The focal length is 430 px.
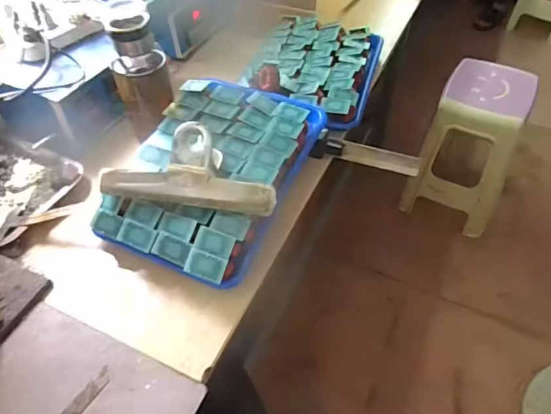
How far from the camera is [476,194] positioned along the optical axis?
1403mm

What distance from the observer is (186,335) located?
0.523 meters

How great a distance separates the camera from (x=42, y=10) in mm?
755

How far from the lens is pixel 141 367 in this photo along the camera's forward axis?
49.7 centimetres

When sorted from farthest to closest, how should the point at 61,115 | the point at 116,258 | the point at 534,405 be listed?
1. the point at 534,405
2. the point at 61,115
3. the point at 116,258

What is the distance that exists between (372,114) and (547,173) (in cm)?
84.1

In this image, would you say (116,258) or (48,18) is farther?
(48,18)

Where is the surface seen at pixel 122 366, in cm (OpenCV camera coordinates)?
(-17.8, 18.6, 49.9)

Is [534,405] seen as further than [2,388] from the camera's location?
Yes

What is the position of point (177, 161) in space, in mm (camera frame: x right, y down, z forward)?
(-130, -60, 566)

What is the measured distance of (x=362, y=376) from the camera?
1187mm

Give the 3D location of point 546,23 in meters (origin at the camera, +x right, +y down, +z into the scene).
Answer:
(1.497, -1.009, 2.358)

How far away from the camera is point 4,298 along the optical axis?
0.551 m

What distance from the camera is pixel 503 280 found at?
56.94 inches

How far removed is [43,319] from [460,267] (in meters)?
1.318

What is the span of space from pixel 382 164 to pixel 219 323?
1.190 ft

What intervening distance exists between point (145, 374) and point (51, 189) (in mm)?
360

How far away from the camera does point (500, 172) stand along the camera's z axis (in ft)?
4.291

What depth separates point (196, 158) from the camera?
1.829ft

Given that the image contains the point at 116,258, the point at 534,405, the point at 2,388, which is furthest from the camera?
the point at 534,405

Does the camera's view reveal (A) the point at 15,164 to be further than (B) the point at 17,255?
Yes

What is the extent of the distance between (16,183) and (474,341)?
1.200 metres

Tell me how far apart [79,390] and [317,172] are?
450mm
